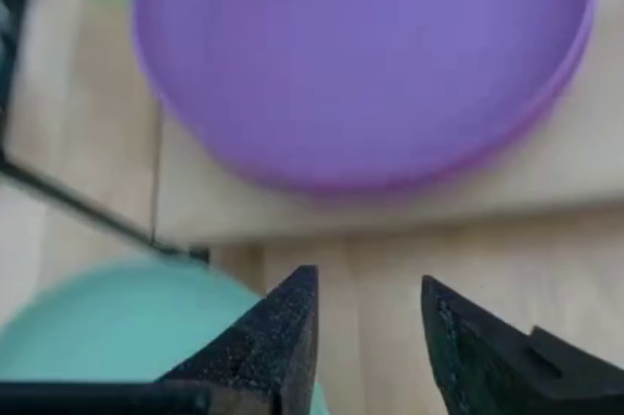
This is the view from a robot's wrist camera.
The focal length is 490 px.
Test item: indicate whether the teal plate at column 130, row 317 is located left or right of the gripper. left
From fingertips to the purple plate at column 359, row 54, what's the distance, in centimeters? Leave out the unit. 13.9
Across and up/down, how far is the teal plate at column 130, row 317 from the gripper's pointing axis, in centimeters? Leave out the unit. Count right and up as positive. (-11.0, -9.2)
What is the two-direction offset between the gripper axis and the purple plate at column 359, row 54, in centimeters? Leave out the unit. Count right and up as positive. (0.8, 4.0)
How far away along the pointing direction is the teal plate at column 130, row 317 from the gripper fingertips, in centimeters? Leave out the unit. 11.9
